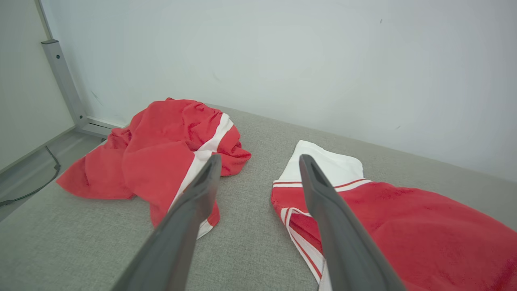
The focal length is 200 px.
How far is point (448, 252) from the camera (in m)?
0.203
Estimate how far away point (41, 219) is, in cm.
19.9
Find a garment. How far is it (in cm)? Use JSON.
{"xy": [151, 158], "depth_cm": 22.2}
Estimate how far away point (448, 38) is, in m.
0.419
